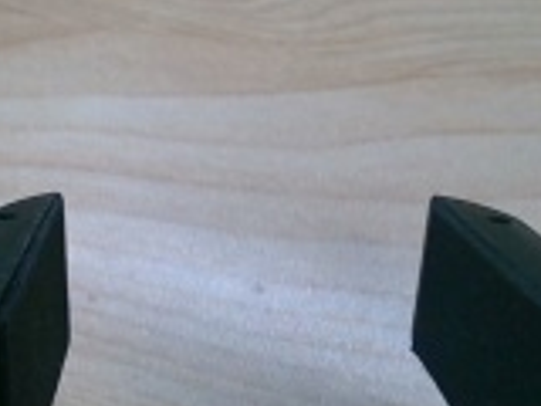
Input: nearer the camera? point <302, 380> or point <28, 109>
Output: Point <302, 380> sits closer.
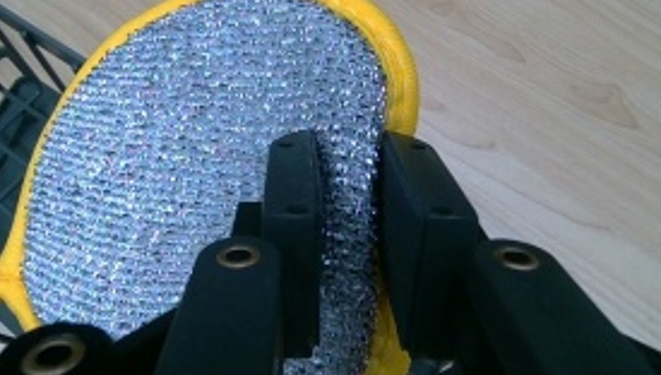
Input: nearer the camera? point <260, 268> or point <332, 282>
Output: Point <260, 268> sits closer.
